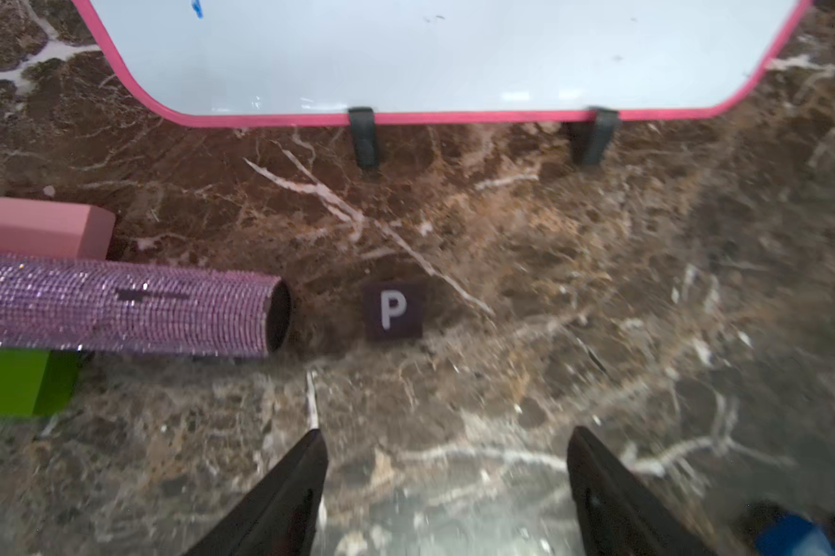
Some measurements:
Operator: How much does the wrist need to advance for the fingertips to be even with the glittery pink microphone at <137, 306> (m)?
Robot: 0.051m forward.
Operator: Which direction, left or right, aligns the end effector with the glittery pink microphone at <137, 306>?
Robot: My answer: left.
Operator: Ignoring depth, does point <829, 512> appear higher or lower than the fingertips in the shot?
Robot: Point <829, 512> is lower in the shot.
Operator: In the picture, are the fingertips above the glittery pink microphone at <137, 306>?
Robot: No.
